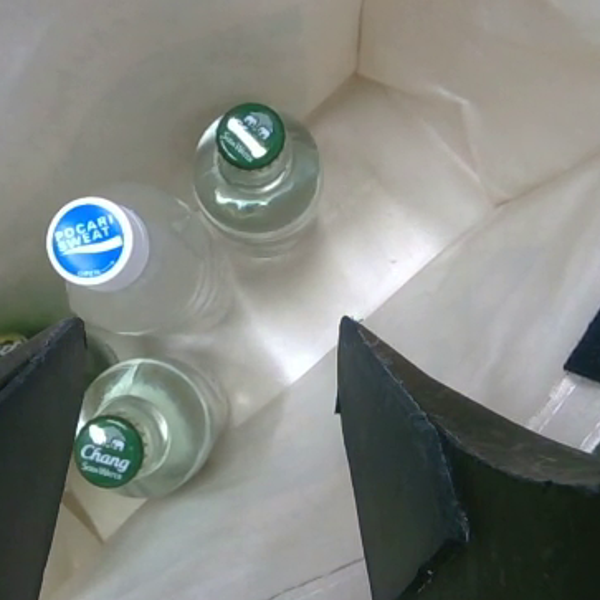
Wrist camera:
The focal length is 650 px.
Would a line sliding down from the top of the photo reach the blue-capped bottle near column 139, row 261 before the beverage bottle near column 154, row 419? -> Yes
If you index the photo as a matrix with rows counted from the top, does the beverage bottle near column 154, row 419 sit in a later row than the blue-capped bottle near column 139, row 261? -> Yes
